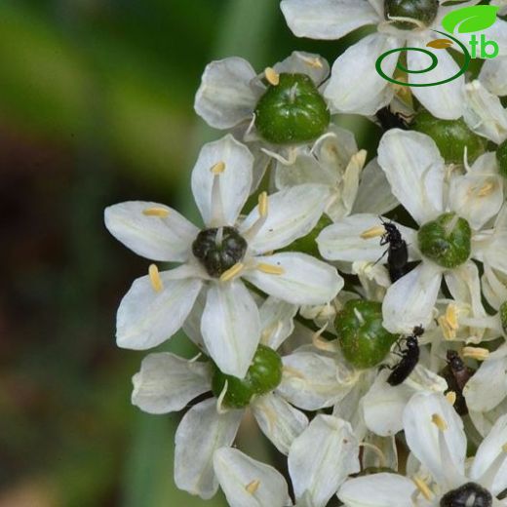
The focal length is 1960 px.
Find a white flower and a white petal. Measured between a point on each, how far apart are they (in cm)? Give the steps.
White flower: pixel (238, 251), depth: about 15.1 cm
White petal: pixel (297, 279), depth: about 14.7 cm
Difference in the image plane: about 0.5 cm
Depth difference = 15.1 - 14.7 = 0.4 cm
Total distance = sqrt(difference in the image plane^2 + depth difference^2) = sqrt(0.5^2 + 0.4^2) = 0.6 cm
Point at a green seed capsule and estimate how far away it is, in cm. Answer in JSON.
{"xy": [292, 111], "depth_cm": 15.0}
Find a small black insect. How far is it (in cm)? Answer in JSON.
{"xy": [395, 251], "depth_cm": 14.7}
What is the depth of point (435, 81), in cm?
15.0
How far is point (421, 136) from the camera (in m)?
0.148
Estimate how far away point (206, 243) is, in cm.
15.1
